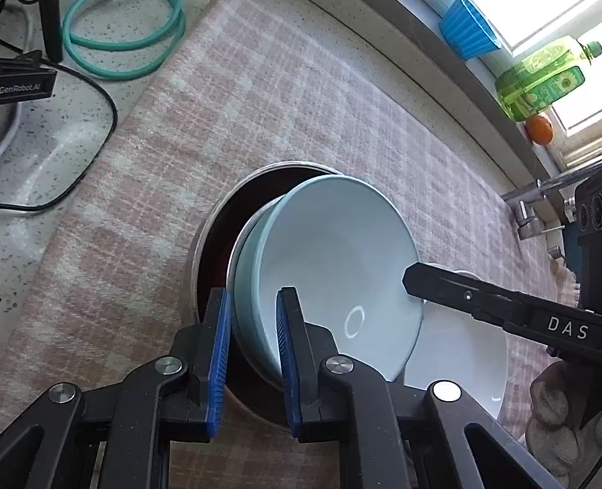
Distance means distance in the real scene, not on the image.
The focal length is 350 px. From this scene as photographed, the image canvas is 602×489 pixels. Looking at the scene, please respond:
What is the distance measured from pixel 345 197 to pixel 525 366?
522 mm

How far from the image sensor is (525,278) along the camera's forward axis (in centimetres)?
52.4

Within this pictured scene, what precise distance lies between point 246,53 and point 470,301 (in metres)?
0.269

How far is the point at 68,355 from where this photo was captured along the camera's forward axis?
0.516 feet

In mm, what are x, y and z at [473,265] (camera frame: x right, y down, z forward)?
(219, 31, 407)

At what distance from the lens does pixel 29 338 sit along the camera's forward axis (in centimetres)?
14.2

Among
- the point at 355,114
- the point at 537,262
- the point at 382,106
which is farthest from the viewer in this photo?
the point at 537,262

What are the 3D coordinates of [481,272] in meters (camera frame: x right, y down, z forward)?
(0.240, 0.042, 0.419)

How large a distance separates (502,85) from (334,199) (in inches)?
23.19

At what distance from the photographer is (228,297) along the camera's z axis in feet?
0.391

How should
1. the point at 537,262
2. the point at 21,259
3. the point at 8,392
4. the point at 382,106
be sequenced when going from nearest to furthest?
the point at 8,392, the point at 21,259, the point at 382,106, the point at 537,262

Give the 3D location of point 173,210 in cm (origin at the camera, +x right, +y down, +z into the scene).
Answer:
(-8.2, -2.1, 21.5)

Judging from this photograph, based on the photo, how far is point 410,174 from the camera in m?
0.373

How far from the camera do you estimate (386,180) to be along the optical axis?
0.343 m

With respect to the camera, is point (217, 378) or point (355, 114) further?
point (355, 114)

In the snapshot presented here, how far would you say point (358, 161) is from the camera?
32.5cm

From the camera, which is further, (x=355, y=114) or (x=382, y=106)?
(x=382, y=106)

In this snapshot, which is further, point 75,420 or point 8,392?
point 8,392

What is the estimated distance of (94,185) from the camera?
18.4 centimetres

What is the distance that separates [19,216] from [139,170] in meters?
0.092

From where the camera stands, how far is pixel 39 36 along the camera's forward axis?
0.628 ft

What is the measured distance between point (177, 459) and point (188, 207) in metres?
0.166

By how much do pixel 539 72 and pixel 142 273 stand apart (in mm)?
675
